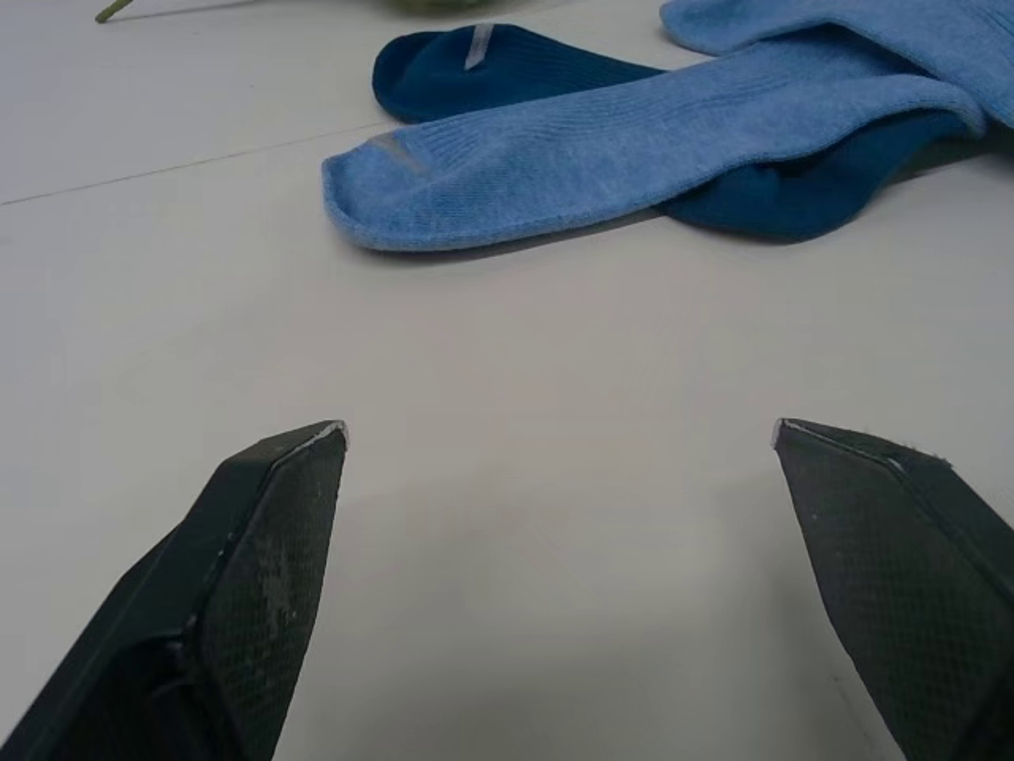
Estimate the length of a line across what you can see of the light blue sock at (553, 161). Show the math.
Real size: about 18.5 cm
Opposite edges: (330, 214), (923, 76)
Size in pixels = sqrt((923 - 330)^2 + (214 - 76)^2) = 609 px
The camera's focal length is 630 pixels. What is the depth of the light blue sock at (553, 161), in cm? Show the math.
Depth = focal length * real size / size in pixels = 630 * 18.5 / 609 = 19.1 cm
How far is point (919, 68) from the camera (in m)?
0.21
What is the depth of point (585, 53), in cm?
26.4
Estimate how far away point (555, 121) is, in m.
0.22
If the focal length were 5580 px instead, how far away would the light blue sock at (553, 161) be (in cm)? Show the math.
Depth = focal length * real size / size in pixels = 5580 * 18.5 / 609 = 169.5 cm
